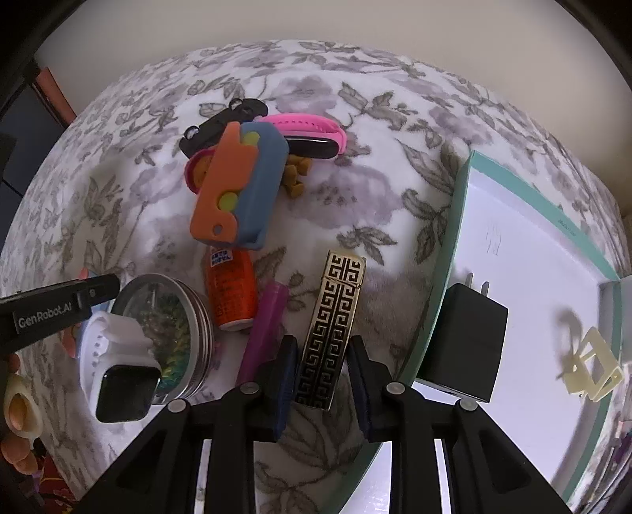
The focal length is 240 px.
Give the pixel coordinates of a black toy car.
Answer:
(221, 127)

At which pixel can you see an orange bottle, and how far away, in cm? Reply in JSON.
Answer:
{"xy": [231, 289], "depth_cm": 11.7}

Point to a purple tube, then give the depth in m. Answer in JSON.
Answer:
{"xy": [265, 328], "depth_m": 0.113}

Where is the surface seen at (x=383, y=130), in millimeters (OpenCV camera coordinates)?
(52, -121, 167)

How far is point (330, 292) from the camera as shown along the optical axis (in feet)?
0.39

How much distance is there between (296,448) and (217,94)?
32.9cm

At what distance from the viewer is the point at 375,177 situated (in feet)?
0.51

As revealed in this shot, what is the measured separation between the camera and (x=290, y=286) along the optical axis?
135 millimetres

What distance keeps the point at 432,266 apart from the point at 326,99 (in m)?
0.18

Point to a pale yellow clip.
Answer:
(593, 364)

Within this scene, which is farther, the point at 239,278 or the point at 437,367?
the point at 239,278

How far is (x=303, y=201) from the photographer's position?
0.15m

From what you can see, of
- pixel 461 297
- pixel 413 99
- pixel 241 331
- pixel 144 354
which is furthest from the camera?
pixel 413 99

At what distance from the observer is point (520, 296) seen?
0.412 feet

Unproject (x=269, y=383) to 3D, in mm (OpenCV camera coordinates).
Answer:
(-18, 37, 80)

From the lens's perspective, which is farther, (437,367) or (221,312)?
(221,312)

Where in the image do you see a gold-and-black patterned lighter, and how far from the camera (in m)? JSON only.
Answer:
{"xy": [332, 328], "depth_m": 0.113}

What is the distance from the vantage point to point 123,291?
10.5 cm

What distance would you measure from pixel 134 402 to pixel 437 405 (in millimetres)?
123

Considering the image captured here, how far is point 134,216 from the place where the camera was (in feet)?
0.51

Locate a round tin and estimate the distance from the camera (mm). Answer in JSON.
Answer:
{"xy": [178, 328], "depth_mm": 102}

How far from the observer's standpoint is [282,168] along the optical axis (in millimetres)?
113

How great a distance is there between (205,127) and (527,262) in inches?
10.32
